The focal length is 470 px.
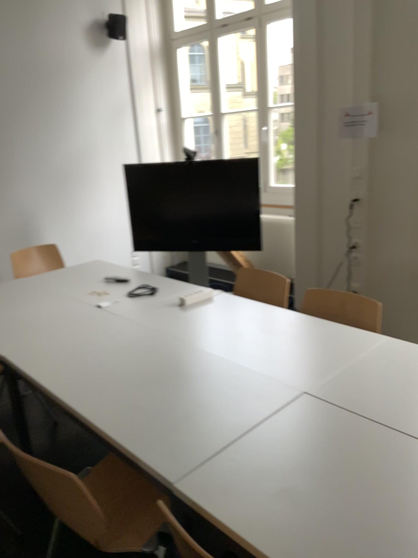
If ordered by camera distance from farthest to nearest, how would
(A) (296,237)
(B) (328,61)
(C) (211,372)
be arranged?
(A) (296,237), (B) (328,61), (C) (211,372)

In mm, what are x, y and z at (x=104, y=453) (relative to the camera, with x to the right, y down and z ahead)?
(-516, 898, 2336)

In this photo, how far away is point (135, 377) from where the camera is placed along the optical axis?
1.80 metres

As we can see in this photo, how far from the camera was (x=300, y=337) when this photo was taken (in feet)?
6.76

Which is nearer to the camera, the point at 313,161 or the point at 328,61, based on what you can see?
the point at 328,61

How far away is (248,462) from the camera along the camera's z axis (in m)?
1.29

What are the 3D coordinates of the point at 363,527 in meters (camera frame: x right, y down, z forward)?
(0.35, 0.58, 1.06)

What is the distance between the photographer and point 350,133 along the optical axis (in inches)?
131

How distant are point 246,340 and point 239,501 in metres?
0.96

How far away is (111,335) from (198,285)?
195 centimetres

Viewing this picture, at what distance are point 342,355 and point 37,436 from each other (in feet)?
5.84

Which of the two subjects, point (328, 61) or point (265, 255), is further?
point (265, 255)

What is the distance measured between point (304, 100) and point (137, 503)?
3011mm

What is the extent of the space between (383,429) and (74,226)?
3996mm

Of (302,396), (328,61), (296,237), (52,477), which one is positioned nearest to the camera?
(52,477)

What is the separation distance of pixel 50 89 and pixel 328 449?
13.8ft

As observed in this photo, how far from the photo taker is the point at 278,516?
111cm

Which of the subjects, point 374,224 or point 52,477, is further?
point 374,224

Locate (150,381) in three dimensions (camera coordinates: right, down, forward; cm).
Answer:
(-22, 41, 176)

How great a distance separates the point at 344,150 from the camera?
3434mm

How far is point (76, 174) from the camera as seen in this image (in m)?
4.74

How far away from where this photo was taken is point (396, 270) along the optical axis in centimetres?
337

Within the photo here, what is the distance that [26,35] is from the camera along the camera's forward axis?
4.18 metres
